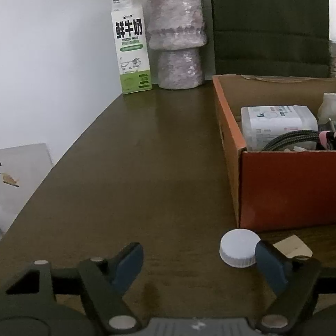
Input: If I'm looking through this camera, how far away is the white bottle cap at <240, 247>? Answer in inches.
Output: ~6.5 inches
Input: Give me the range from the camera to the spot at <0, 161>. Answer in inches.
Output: ~35.7 inches
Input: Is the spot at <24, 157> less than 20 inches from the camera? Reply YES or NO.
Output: NO
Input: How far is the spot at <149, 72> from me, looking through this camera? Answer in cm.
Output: ~58.0 centimeters
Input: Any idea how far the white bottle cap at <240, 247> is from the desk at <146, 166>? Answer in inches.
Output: ~6.4 inches
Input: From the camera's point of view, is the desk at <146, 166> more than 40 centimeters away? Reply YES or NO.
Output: NO
